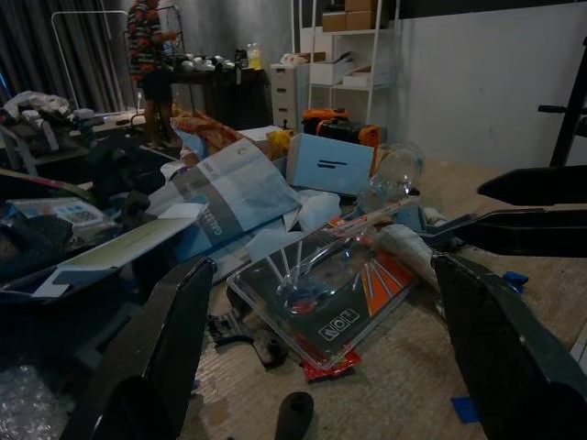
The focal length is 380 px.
1. Estimate how far from the lens the spot at (234,353) is. Tell me briefly.
10.6 inches from the camera.
2. Estimate how far from the lens the spot at (346,124) is. Tell me briefly.
23.4 inches from the camera.
3. Estimate how far from the lens the spot at (108,313) is. Tell me briefly.
10.0 inches from the camera.
